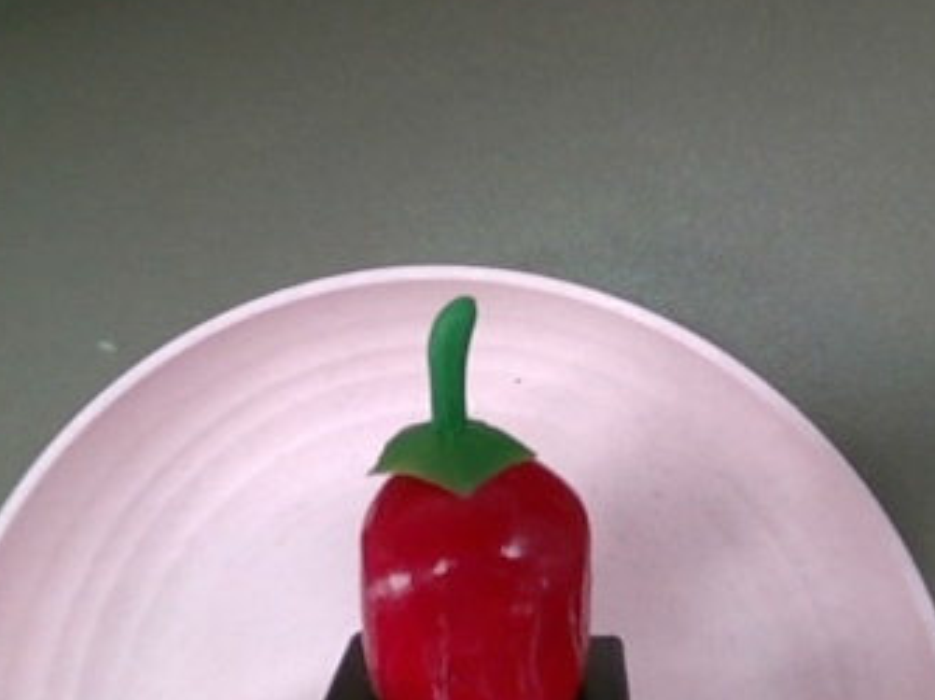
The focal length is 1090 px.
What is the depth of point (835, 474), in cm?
20.1
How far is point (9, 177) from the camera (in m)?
0.247
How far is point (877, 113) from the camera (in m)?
0.230
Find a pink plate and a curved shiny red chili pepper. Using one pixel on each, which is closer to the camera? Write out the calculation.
Pink plate: at (155, 611), depth ~ 22.5 cm
Curved shiny red chili pepper: at (477, 569), depth ~ 13.2 cm
Depths: 13.2 < 22.5
Closer: curved shiny red chili pepper
